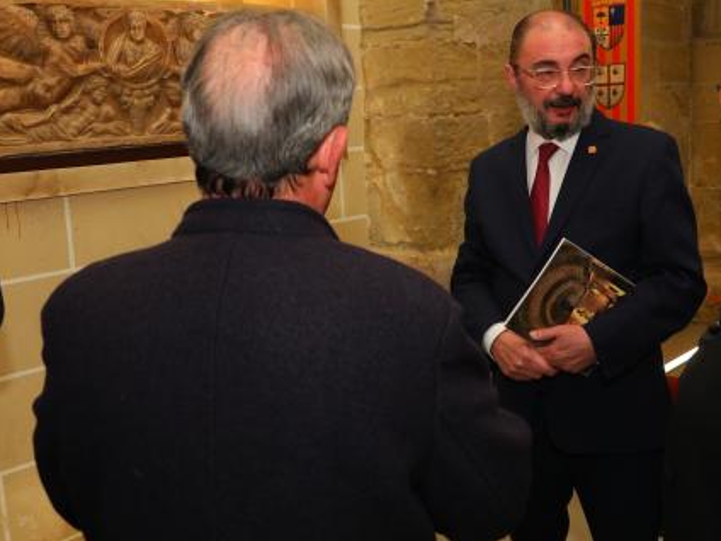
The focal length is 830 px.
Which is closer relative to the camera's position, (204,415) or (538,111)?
(204,415)

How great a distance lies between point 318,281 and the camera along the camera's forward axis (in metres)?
1.05

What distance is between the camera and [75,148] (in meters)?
2.81

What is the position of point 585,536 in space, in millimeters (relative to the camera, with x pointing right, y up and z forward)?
(869, -1022, 3244)

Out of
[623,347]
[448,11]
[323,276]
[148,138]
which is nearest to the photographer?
[323,276]

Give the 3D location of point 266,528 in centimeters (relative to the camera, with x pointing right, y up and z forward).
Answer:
(-12, -32, 107)

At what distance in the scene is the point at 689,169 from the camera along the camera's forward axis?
6.50m

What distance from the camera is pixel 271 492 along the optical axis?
3.49 ft

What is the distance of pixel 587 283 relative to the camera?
2.08 meters

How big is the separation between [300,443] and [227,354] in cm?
14

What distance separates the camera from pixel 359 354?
3.40 feet

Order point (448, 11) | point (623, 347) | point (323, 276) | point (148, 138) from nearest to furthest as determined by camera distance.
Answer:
point (323, 276) → point (623, 347) → point (148, 138) → point (448, 11)

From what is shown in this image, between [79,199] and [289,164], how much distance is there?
2007 millimetres

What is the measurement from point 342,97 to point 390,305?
0.96 feet

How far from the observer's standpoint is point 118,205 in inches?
119

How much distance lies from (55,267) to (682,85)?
17.0 ft

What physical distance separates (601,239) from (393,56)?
73.6 inches

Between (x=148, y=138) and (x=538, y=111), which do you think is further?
(x=148, y=138)

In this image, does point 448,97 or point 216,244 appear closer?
point 216,244

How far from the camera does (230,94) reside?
108 centimetres

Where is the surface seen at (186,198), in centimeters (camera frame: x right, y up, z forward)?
(-68, 28, 325)

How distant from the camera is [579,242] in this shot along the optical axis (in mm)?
2155

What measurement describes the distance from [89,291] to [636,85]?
364 cm
